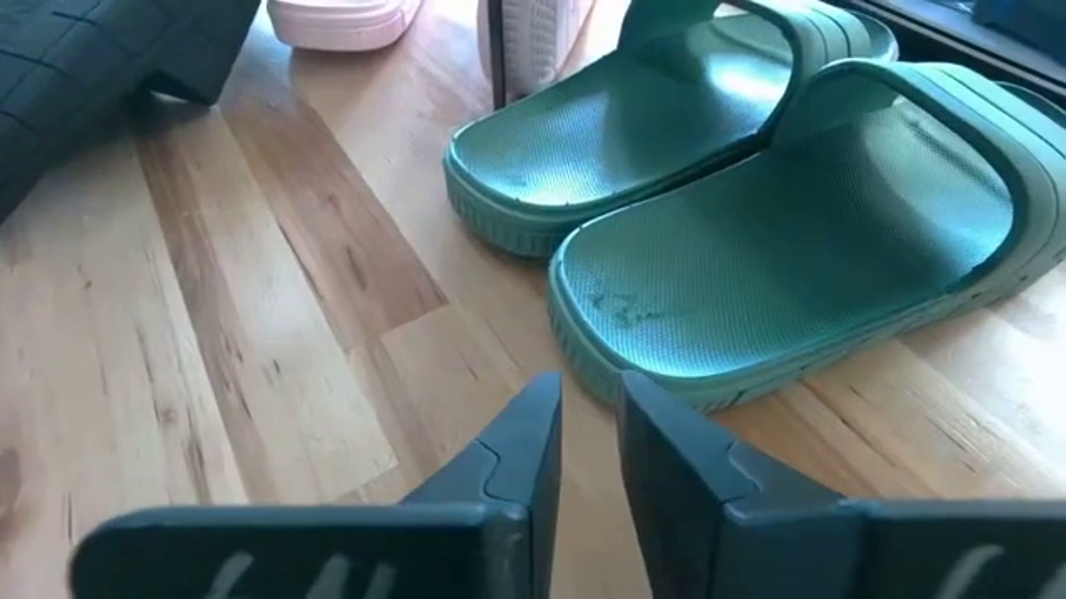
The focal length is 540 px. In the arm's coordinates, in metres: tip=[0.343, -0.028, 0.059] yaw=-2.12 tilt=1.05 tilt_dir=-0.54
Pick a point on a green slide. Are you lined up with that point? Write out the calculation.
Green slide: pixel (886, 222)
Where the gripper would land, going straight down: (581, 513)
Error right in the picture ≈ 0.123 m
Error up in the picture ≈ 0.103 m
Picture right, in the arm's axes = (cos(yaw), sin(yaw)) = (cos(-2.12), sin(-2.12)) = (-0.522, -0.853)
Picture up, in the arm's axes = (-sin(yaw), cos(yaw)) = (0.853, -0.522)
Move = error right × picture right + error up × picture up = 0.123 × (-0.522, -0.853) + 0.103 × (0.853, -0.522) = (0.024, -0.159) m
Target = tip + move = (0.343, -0.028) + (0.024, -0.159) = (0.367, -0.187) m
Distance to move = √(0.024² + (-0.159)²) = 0.161 m
Lined up (within 0.02 m)? 0.161 ≥ 0.02, so no
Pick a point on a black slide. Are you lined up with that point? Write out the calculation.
Black slide: pixel (90, 50)
Where the gripper would land, going straight down: (581, 513)
Error right in the picture ≈ -0.204 m
Error up in the picture ≈ 0.173 m
Picture right, in the arm's axes = (cos(yaw), sin(yaw)) = (cos(-2.12), sin(-2.12)) = (-0.522, -0.853)
Picture up, in the arm's axes = (-sin(yaw), cos(yaw)) = (0.853, -0.522)
Move = error right × picture right + error up × picture up = -0.204 × (-0.522, -0.853) + 0.173 × (0.853, -0.522) = (0.254, 0.084) m
Target = tip + move = (0.343, -0.028) + (0.254, 0.084) = (0.597, 0.056) m
Distance to move = √(0.254² + 0.084²) = 0.268 m
Lined up (within 0.02 m)? 0.268 ≥ 0.02, so no
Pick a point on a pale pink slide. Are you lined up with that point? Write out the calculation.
Pale pink slide: pixel (360, 34)
Where the gripper would land, going straight down: (581, 513)
Error right in the picture ≈ -0.119 m
Error up in the picture ≈ 0.265 m
Picture right, in the arm's axes = (cos(yaw), sin(yaw)) = (cos(-2.12), sin(-2.12)) = (-0.522, -0.853)
Picture up, in the arm's axes = (-sin(yaw), cos(yaw)) = (0.853, -0.522)
Move = error right × picture right + error up × picture up = -0.119 × (-0.522, -0.853) + 0.265 × (0.853, -0.522) = (0.288, -0.037) m
Target = tip + move = (0.343, -0.028) + (0.288, -0.037) = (0.631, -0.065) m
Distance to move = √(0.288² + (-0.037)²) = 0.290 m
Lined up (within 0.02 m)? 0.290 ≥ 0.02, so no
